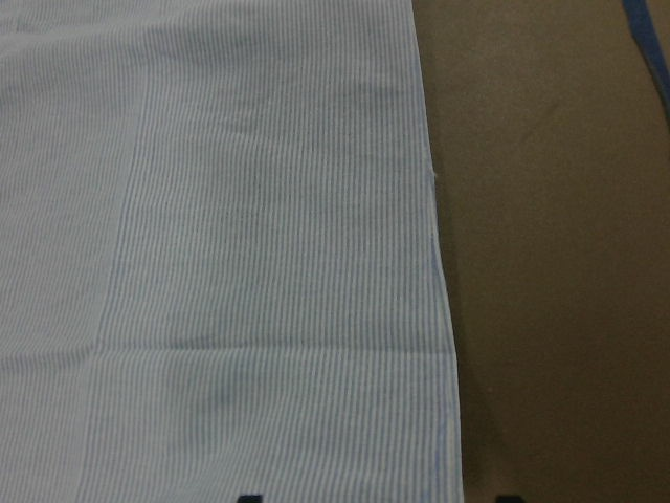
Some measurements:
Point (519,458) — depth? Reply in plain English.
From the lens, point (519,458) is about 173 mm away.
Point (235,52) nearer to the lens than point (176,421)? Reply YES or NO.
NO
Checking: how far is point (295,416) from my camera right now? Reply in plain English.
Along the camera's viewing axis, point (295,416) is 193 mm out.
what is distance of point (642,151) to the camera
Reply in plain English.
The camera sees point (642,151) at a depth of 199 mm.
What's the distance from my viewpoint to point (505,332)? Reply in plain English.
The distance from the camera to point (505,332) is 188 mm.
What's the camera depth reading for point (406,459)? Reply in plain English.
The range from the camera to point (406,459) is 178 mm.
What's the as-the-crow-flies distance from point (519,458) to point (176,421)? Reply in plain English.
The straight-line distance between point (519,458) and point (176,421) is 136 mm.
